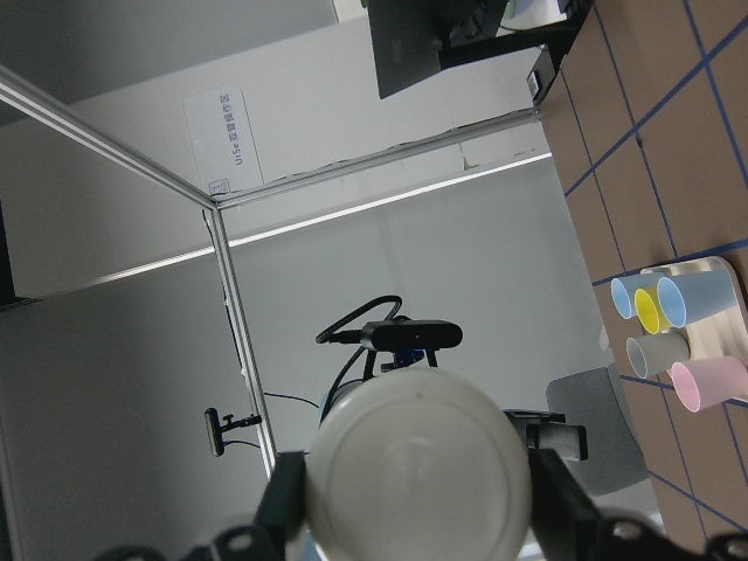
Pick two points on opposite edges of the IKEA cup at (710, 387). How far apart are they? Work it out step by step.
Physical size ≈ 6.5 cm
Opposite edges: (707, 359), (713, 404)
Size in the image = √((713 − 707)² + (404 − 359)²) = 45 px
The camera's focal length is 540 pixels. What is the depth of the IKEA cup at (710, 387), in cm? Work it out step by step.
Depth = focal length × physical size / size in the image = 540 × 6.5 / 45 = 78.0 cm
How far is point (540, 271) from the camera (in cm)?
260.8
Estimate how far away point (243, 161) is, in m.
2.771
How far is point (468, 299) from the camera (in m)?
2.633
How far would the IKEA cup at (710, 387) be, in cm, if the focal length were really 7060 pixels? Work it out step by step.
Depth = focal length × physical size / size in the image = 7060 × 6.5 / 45 = 1019.8 cm
